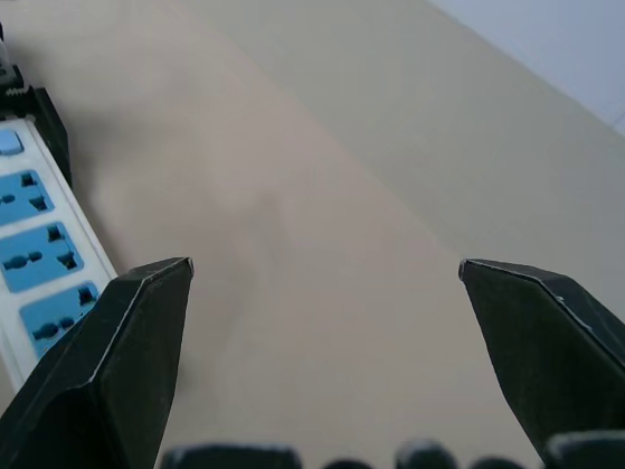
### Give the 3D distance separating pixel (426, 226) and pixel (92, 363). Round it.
~0.32 m.

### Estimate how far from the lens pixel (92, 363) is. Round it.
~0.06 m.

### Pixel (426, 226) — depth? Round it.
~0.36 m.

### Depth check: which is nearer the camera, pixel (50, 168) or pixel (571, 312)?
Pixel (571, 312).

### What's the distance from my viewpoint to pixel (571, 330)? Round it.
~0.07 m.

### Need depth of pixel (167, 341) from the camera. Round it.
~0.08 m.

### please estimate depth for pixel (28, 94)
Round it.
~0.26 m.

